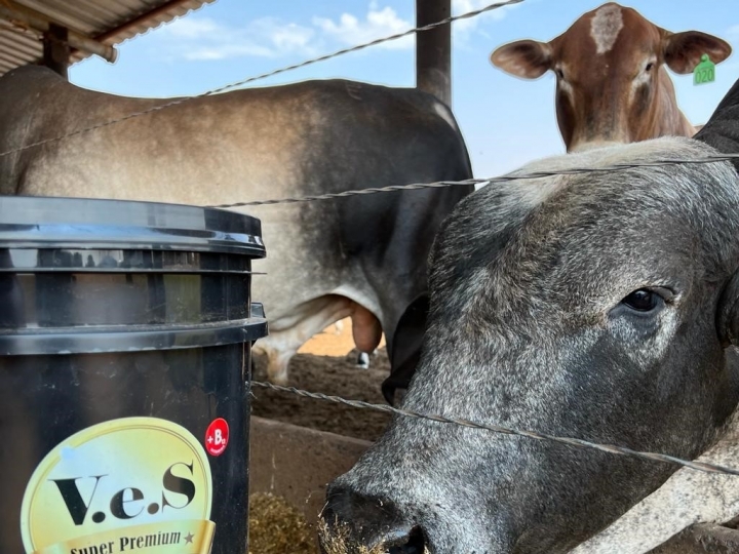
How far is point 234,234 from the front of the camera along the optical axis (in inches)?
34.4

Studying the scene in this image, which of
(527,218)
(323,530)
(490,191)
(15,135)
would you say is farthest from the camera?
(15,135)

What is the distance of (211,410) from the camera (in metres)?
0.83

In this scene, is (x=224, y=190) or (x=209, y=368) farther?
(x=224, y=190)

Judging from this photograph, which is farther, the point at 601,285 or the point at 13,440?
the point at 601,285

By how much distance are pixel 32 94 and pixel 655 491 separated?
11.2ft

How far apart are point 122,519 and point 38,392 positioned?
0.53ft

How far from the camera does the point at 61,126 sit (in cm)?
341

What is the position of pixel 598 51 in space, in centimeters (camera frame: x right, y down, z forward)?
(128, -125, 387)

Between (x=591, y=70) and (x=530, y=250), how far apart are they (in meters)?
2.85

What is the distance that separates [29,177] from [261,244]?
276 centimetres

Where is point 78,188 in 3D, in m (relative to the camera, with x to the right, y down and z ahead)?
(-1.32, -0.40, 3.16)

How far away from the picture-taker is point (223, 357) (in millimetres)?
852

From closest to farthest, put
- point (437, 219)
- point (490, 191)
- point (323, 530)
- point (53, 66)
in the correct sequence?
point (323, 530) < point (490, 191) < point (437, 219) < point (53, 66)

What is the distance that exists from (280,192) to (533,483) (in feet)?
6.56

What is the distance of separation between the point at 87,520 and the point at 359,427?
2.88 meters

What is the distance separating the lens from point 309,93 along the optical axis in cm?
318

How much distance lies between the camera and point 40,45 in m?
8.22

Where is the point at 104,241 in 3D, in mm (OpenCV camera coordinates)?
(-280, -37, 733)

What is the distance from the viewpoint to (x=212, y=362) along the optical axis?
836 mm

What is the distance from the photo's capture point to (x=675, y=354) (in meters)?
1.36

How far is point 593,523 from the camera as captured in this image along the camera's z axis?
4.56 feet

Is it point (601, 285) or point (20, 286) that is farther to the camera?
point (601, 285)
